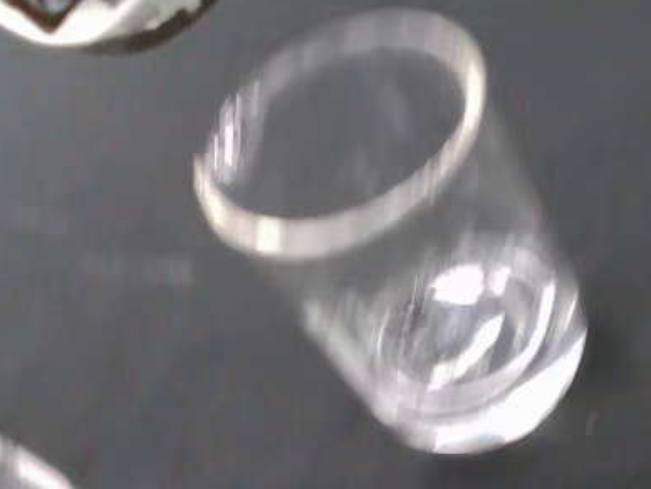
Tell me how much more distant the spot at pixel (564, 177) is than the spot at pixel (348, 110). I need it in centimetres. Number only. -> 6.0
Is the spot at pixel (15, 377) more remote from the camera than the spot at pixel (171, 479)? -> yes
ok so the spot at pixel (114, 66) and the spot at pixel (222, 143), which one is further away from the camera in this shot -> spot at pixel (114, 66)
In this picture, how far from the camera is the spot at pixel (502, 96)? I need it in centimetres. Number only. -> 36.2
The spot at pixel (114, 66) and the spot at pixel (564, 177): distance? I need it in centimetres. Number only. -> 24.8
